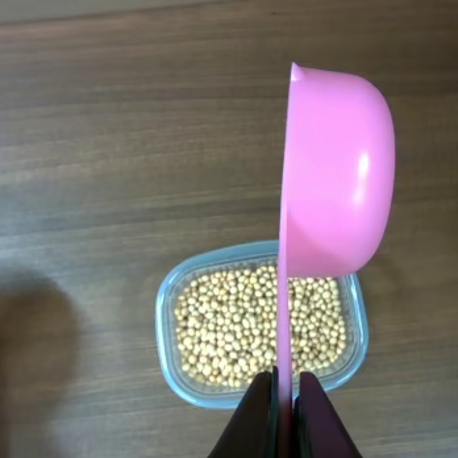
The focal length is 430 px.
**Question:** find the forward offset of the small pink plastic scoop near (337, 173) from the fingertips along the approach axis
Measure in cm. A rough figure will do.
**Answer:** Around 4 centimeters to go.

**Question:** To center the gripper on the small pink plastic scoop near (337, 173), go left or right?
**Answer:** Right.

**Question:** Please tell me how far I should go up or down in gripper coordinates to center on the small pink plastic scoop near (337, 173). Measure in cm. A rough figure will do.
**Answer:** You'd move 4 centimeters up.

